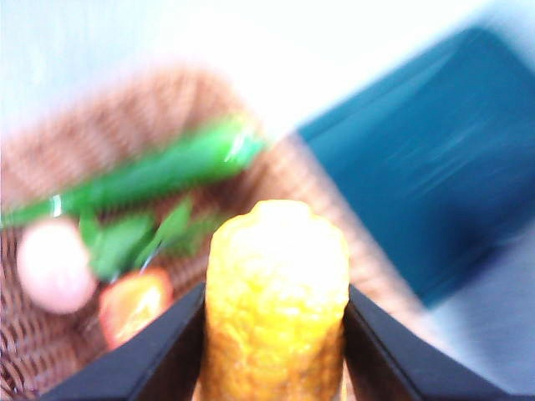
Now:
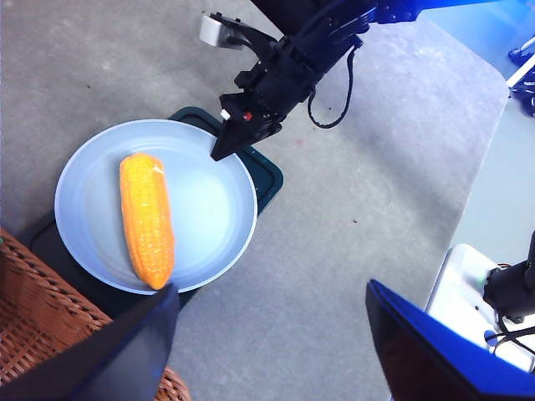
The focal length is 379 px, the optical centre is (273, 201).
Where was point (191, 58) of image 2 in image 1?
out of view
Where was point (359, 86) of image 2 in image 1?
out of view
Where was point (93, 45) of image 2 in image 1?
out of view
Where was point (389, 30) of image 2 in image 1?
out of view
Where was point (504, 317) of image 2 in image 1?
out of view
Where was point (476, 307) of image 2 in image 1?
out of view
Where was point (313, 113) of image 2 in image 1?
out of view
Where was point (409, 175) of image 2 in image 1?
out of view
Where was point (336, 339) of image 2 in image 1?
out of view
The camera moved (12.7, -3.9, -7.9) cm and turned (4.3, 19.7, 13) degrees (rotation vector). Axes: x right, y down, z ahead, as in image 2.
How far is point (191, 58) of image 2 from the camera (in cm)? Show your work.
In image 1: out of view, so can't triangulate
Estimated depth ~ 55.1 cm
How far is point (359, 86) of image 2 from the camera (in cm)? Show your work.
In image 1: out of view, so can't triangulate
Estimated depth ~ 63.2 cm
